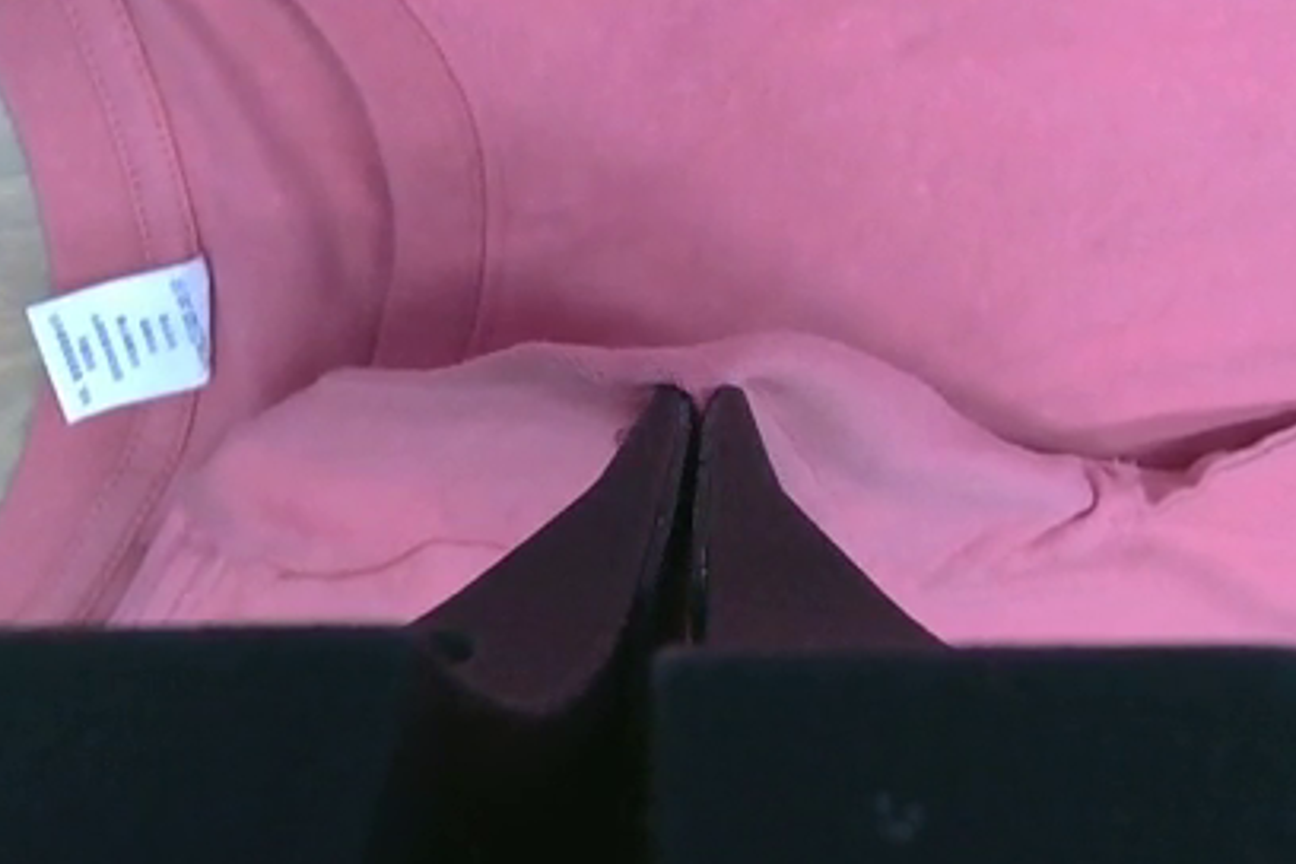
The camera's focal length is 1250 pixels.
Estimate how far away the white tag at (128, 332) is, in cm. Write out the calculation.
Real size ≈ 2.5 cm
Opposite edges: (114, 280), (146, 399)
Size in pixels = √((146 - 114)² + (399 - 280)²) = 123 px
Distance from the camera = focal length × real size / size in pixels = 1250 × 2.5 / 123 = 25.4 cm
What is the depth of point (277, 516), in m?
0.258
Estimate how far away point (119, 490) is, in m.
0.261
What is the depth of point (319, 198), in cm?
26.3
